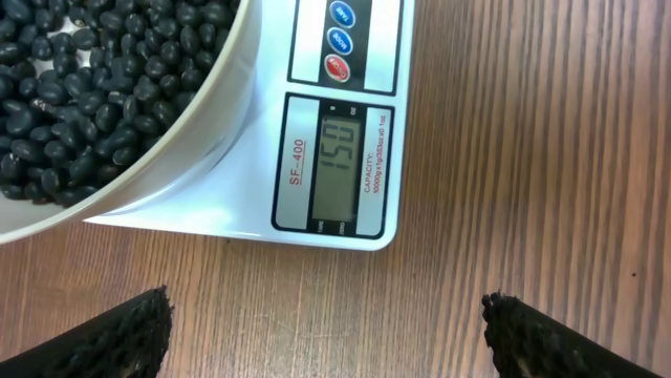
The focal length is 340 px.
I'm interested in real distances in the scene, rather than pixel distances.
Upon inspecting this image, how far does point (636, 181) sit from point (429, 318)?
0.448ft

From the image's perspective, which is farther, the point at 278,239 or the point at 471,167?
the point at 471,167

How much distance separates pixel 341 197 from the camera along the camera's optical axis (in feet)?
0.55

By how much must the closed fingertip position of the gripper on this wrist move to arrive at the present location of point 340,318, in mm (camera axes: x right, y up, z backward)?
(3, -35, -86)

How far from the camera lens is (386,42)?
6.90 inches

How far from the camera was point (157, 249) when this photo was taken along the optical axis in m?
0.18

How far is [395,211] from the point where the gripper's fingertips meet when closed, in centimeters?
8.5

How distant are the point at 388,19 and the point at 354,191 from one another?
91mm

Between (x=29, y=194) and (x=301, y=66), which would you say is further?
(x=301, y=66)

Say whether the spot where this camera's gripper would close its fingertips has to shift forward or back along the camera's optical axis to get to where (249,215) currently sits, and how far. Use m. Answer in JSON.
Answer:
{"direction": "forward", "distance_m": 0.068}

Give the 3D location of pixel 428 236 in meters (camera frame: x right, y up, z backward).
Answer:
(0.049, -0.025, -0.184)

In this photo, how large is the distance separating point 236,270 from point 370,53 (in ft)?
0.44

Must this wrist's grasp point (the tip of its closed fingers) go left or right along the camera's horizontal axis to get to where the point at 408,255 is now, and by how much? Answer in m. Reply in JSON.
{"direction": "right", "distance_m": 0.039}

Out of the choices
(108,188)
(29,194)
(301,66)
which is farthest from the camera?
(301,66)

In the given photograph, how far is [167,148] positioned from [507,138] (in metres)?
0.17

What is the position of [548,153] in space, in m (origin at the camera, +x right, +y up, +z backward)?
(0.117, 0.020, -0.186)

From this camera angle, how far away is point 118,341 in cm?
7.4

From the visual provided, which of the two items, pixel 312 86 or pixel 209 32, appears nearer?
pixel 209 32

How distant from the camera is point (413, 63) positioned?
0.19 metres

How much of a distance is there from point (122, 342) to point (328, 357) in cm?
12.6

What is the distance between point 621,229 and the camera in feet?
0.60

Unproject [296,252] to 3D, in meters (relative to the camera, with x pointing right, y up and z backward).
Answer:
(-0.022, -0.034, -0.184)

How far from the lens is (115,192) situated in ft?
0.28

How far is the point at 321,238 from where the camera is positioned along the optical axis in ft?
0.55

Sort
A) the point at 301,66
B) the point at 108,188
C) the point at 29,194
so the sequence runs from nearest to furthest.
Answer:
the point at 108,188 → the point at 29,194 → the point at 301,66

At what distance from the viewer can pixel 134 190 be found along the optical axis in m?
0.09

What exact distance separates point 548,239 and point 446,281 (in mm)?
60
